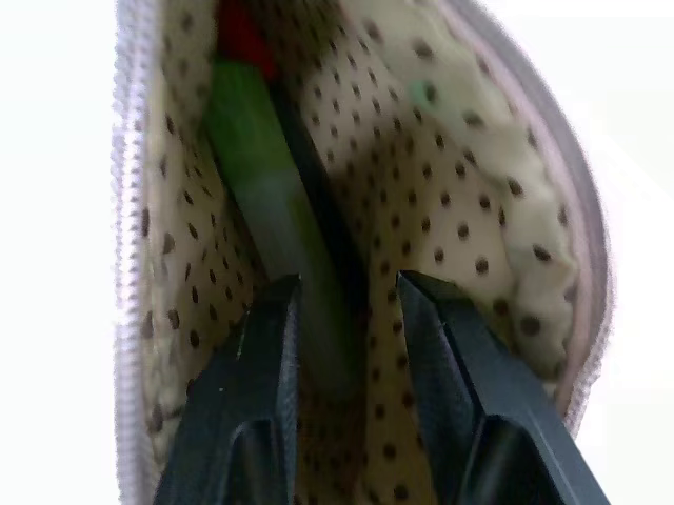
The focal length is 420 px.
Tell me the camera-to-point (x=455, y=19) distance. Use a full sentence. The camera is separated from point (x=455, y=19) by 6.6cm.
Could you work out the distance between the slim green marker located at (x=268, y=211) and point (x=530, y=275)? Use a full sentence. Between the slim green marker located at (x=268, y=211) and point (x=530, y=275), the distance is 8.3cm.
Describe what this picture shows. Two dark gripper fingers reach into an open cream pouch with dark dots, which holds a long green object, with something black and something red beside it.
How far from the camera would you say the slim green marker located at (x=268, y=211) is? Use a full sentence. In this image, the depth of the slim green marker located at (x=268, y=211) is roughly 13.2cm.
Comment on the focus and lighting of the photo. Blurry, with a dark interior and overexposed background.
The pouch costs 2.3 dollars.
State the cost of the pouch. The pouch costs 2.3 dollars.
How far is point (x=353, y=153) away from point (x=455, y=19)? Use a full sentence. The estimated distance from point (x=455, y=19) to point (x=353, y=153) is 7.5cm.
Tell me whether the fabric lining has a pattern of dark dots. Yes, the lining is covered in dark dots.
